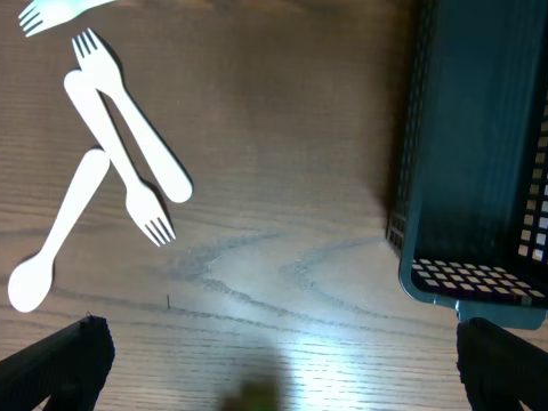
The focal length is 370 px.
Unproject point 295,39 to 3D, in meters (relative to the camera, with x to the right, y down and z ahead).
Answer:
(0.017, -0.135, 0.301)

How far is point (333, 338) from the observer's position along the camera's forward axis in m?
0.325

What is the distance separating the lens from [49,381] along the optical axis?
0.072 meters

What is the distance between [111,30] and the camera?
0.995ft

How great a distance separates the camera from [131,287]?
32.4 cm

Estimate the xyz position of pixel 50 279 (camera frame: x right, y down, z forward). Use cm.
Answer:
(-19.5, 6.5, 32.5)

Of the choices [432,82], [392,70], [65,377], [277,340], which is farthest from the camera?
[277,340]

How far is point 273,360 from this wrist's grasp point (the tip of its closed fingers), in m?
0.255

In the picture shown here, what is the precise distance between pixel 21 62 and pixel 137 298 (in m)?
0.220

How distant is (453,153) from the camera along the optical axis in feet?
0.999

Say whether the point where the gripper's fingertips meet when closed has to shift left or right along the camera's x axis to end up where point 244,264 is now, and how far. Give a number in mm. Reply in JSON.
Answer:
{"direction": "left", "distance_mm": 25}

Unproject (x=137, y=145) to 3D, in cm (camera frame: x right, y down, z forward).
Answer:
(-11.4, -5.0, 31.2)

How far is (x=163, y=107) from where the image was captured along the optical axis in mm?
309

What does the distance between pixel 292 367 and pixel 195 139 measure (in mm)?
215

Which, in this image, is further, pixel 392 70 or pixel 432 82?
pixel 392 70

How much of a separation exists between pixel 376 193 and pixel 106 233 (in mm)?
233

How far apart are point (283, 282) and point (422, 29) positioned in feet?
0.739

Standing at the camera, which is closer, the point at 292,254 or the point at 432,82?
the point at 432,82

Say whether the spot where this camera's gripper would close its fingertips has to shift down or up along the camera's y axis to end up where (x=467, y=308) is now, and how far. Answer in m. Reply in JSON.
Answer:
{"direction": "down", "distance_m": 0.031}

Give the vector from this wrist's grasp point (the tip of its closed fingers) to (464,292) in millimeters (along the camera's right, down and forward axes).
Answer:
(124, 23, 143)

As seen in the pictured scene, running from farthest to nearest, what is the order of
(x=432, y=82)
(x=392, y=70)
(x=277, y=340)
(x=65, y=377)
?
(x=277, y=340) > (x=392, y=70) > (x=432, y=82) > (x=65, y=377)

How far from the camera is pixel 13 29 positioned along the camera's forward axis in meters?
0.305

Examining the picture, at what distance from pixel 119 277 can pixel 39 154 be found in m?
0.124

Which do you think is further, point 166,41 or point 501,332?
point 166,41

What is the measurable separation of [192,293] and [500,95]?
0.308 m

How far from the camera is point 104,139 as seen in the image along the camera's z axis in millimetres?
311

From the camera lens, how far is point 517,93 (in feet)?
0.979
